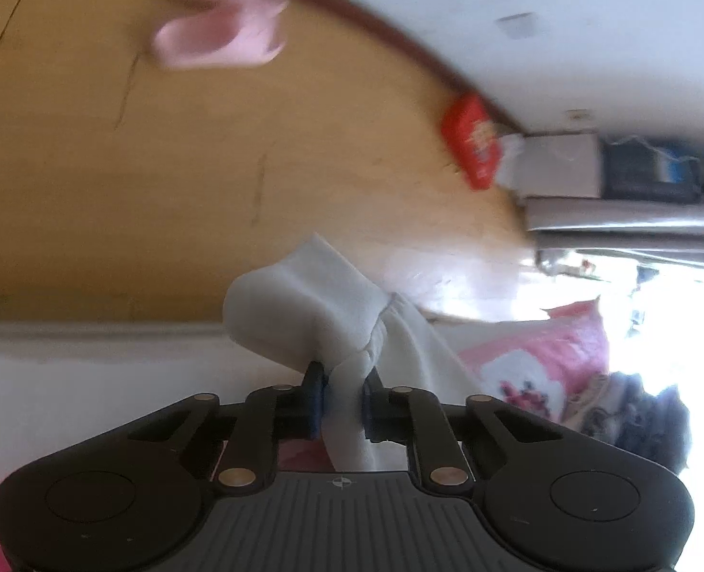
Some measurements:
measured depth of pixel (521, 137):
1.13 m
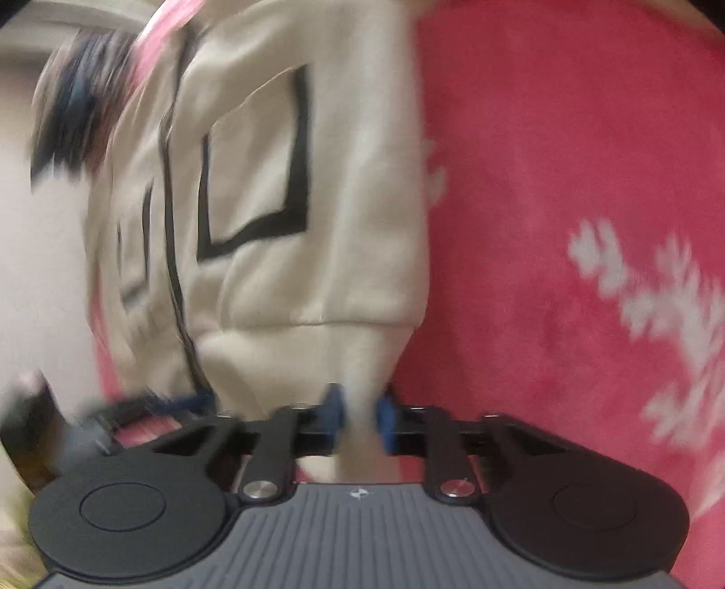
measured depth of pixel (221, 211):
0.23 m
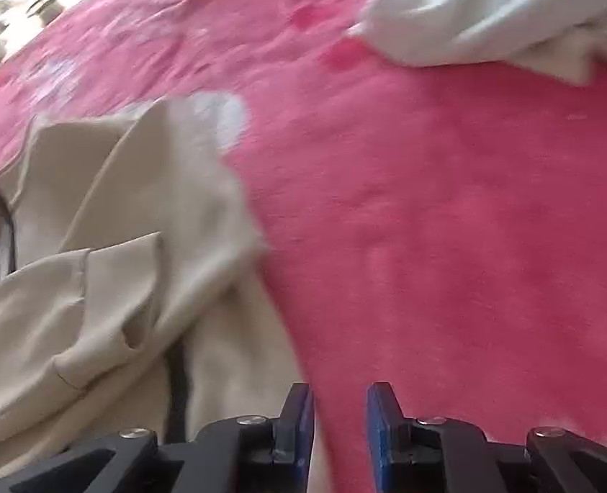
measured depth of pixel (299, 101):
0.41 m
